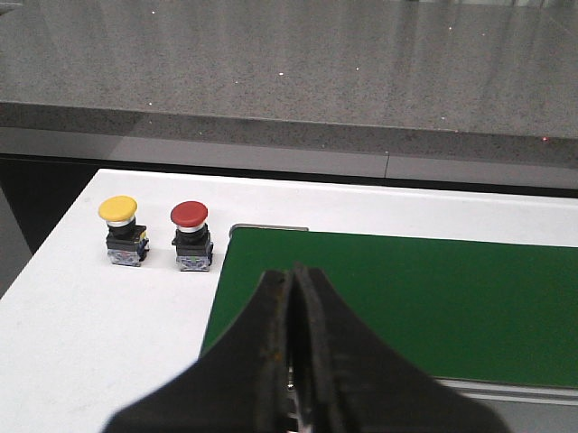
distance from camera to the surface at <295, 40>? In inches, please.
Somewhere near 32.6 inches.
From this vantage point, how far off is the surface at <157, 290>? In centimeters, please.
I'd say 47.6 centimeters.
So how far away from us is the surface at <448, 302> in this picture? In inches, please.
The surface at <448, 302> sits about 15.0 inches away.
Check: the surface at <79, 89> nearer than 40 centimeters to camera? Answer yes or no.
No.
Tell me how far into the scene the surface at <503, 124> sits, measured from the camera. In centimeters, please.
58.3 centimeters, roughly.
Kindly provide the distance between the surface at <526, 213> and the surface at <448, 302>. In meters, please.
That's roughly 0.284 meters.
